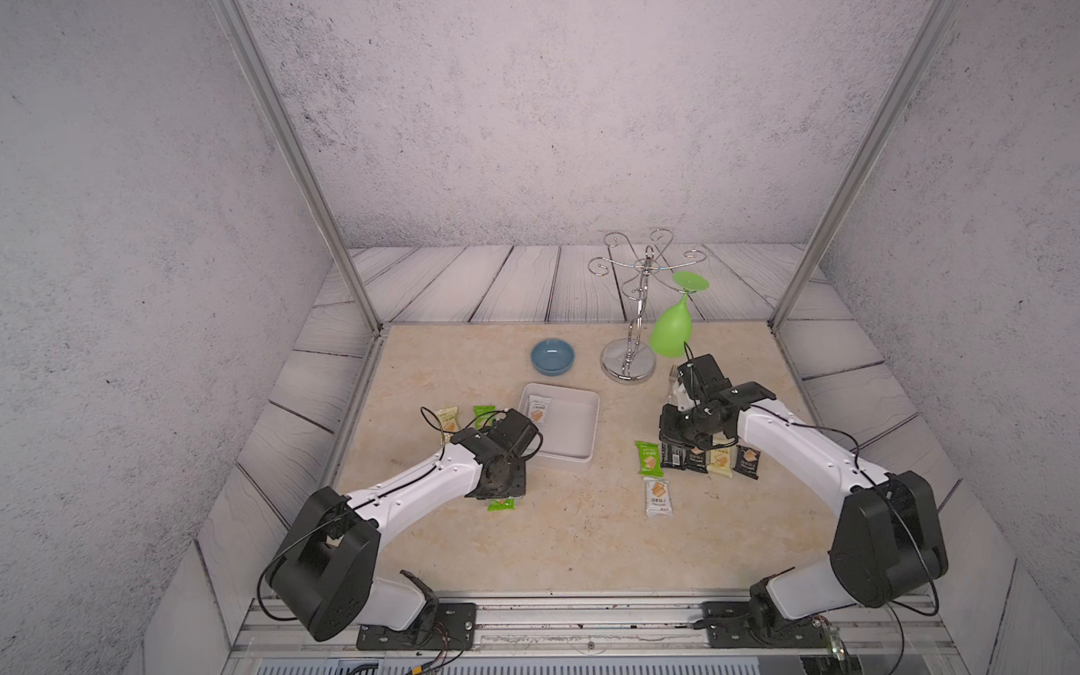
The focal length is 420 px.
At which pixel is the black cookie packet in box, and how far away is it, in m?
(746, 459), 0.942 m
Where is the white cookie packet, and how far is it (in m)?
(658, 500), 0.882 m
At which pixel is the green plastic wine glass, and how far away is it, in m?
(670, 329), 0.898 m
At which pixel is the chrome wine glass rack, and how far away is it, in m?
(629, 360), 1.126 m
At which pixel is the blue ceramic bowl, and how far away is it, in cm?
(551, 358), 114.2 cm
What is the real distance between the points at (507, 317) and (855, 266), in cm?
87.7
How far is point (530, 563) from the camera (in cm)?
82.2
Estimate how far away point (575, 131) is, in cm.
87.8
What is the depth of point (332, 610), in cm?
41.8
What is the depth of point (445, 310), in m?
1.245
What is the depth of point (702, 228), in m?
1.048
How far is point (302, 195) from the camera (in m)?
0.937
